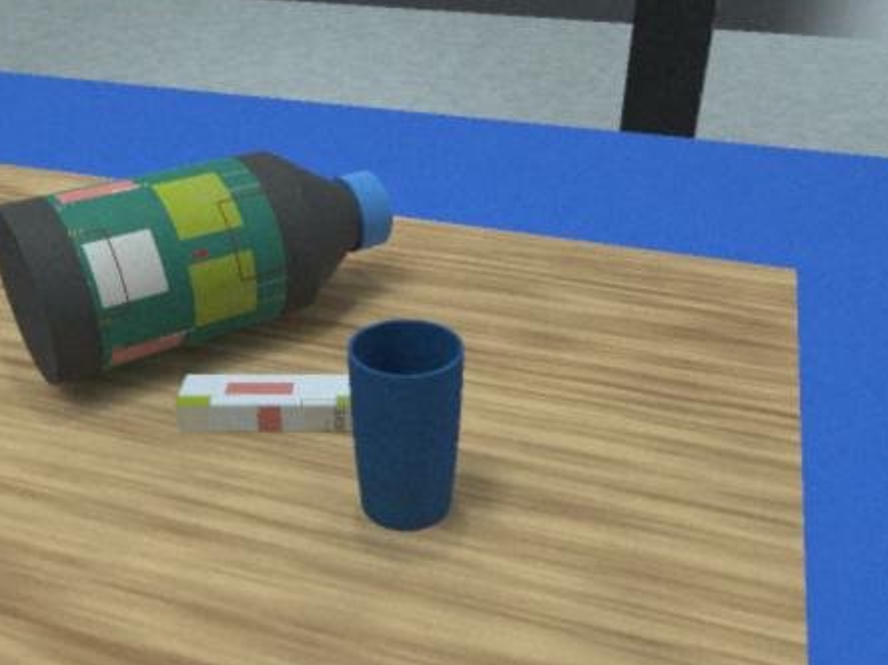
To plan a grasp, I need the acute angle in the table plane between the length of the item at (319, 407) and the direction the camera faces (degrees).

87

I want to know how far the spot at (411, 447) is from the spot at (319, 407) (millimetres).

60

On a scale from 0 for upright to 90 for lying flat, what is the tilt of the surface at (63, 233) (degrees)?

57

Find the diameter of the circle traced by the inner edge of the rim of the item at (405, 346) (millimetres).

28

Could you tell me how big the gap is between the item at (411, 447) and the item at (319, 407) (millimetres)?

23

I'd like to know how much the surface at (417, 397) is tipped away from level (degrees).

89

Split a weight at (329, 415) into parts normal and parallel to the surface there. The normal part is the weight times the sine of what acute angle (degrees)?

1

